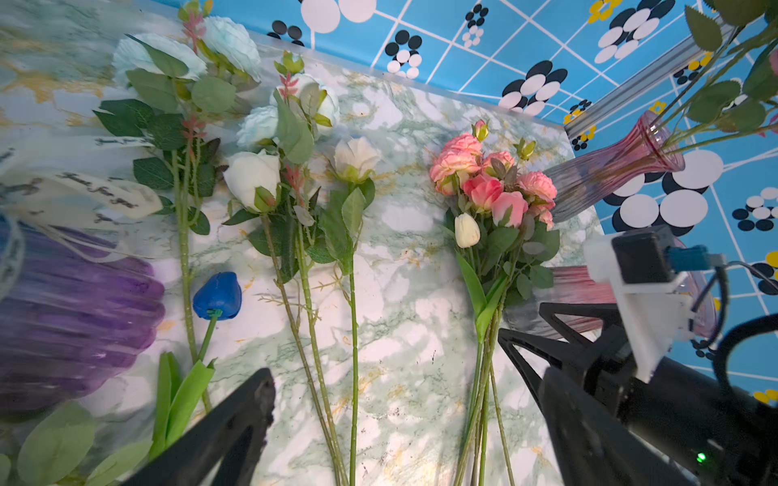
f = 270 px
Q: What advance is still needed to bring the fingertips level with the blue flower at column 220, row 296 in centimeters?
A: 13.2 cm
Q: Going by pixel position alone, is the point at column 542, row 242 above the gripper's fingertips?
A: Yes
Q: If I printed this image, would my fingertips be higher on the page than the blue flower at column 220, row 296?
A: No
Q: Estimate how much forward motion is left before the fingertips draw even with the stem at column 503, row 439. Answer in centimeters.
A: 14.2 cm
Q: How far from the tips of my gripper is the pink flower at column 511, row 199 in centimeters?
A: 35.4 cm
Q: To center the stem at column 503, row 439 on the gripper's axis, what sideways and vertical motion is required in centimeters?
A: Right 13.5 cm, then down 31.0 cm
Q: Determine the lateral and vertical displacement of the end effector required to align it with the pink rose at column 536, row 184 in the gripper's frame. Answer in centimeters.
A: Right 21.3 cm, then down 4.9 cm
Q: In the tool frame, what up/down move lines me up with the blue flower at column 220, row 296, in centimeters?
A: Down 7.4 cm
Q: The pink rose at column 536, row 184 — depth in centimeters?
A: 43.2 cm
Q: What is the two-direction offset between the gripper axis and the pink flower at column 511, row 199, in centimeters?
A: Right 16.1 cm, then down 5.7 cm
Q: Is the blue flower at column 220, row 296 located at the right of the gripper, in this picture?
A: No
